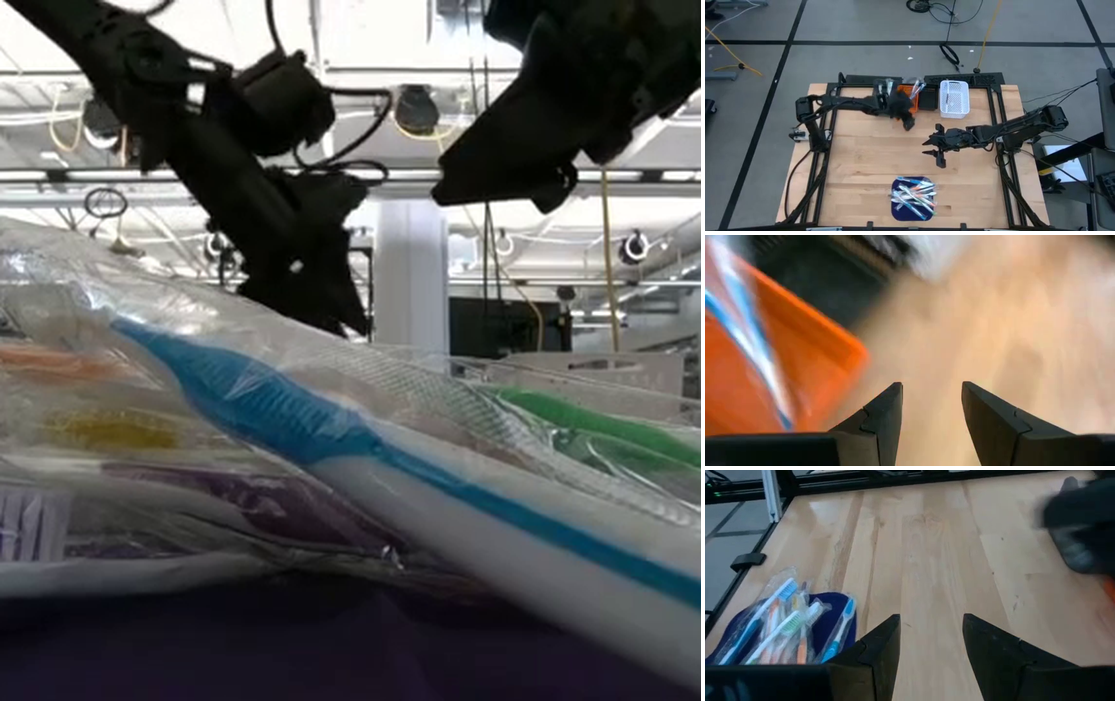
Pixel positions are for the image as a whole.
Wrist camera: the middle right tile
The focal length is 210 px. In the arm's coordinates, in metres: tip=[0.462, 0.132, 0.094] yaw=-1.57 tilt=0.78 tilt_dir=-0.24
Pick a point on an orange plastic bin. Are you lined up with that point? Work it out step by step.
Orange plastic bin: at (801, 357)
Where the gripper would land if it went straight down: (900, 411)
Error right in the picture ≈ -0.093 m
Error up in the picture ≈ 0.044 m
Picture right, in the arm's axes = (cos(yaw), sin(yaw)) = (cos(-1.57), sin(-1.57)) = (0.001, -1.000)
Picture up, in the arm's axes = (-sin(yaw), cos(yaw)) = (1.000, 0.001)
Move = error right × picture right + error up × picture up = -0.093 × (0.001, -1.000) + 0.044 × (1.000, 0.001) = (0.044, 0.093) m
Target = tip + move = (0.462, 0.132) + (0.044, 0.093) = (0.506, 0.225) m
Length of the move = √(0.044² + 0.093²) = 0.103 m
Lined up (within 0.02 m)? 0.103 ≥ 0.02, so no
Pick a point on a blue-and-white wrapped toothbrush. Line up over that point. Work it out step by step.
Blue-and-white wrapped toothbrush: at (749, 344)
Where the gripper would land if it went straight down: (900, 411)
Error right in the picture ≈ -0.121 m
Error up in the picture ≈ 0.040 m
Picture right, in the arm's axes = (cos(yaw), sin(yaw)) = (cos(-1.57), sin(-1.57)) = (0.001, -1.000)
Picture up, in the arm's axes = (-sin(yaw), cos(yaw)) = (1.000, 0.001)
Move = error right × picture right + error up × picture up = -0.121 × (0.001, -1.000) + 0.040 × (1.000, 0.001) = (0.040, 0.121) m
Target = tip + move = (0.462, 0.132) + (0.040, 0.121) = (0.502, 0.253) m
Length of the move = √(0.040² + 0.121²) = 0.127 m
Lined up before moving (within 0.02 m)? 0.127 ≥ 0.02, so no
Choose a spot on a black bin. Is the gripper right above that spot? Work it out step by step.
Black bin: at (827, 276)
Where the gripper would land if it went straight down: (900, 411)
Error right in the picture ≈ -0.084 m
Error up in the picture ≈ 0.136 m
Picture right, in the arm's axes = (cos(yaw), sin(yaw)) = (cos(-1.57), sin(-1.57)) = (0.001, -1.000)
Picture up, in the arm's axes = (-sin(yaw), cos(yaw)) = (1.000, 0.001)
Move = error right × picture right + error up × picture up = -0.084 × (0.001, -1.000) + 0.136 × (1.000, 0.001) = (0.136, 0.084) m
Target = tip + move = (0.462, 0.132) + (0.136, 0.084) = (0.598, 0.216) m
Length of the move = √(0.136² + 0.084²) = 0.160 m
Lined up (within 0.02 m)? 0.160 ≥ 0.02, so no
